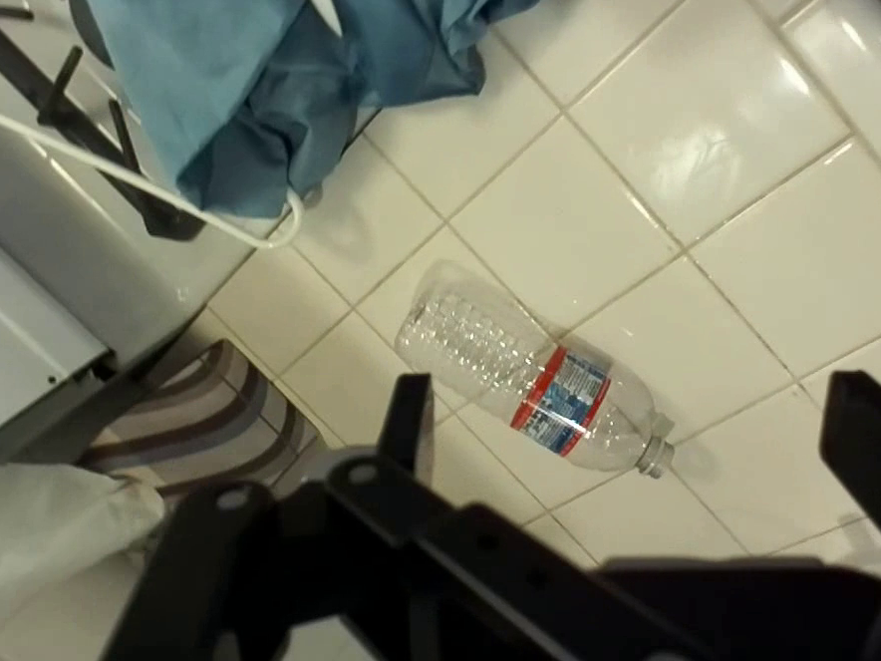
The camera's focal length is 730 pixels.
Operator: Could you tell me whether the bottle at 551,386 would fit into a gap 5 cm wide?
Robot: nope
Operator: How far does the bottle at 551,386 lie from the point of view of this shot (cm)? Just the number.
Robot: 45.6
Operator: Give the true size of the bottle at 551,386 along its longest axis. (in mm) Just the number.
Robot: 207
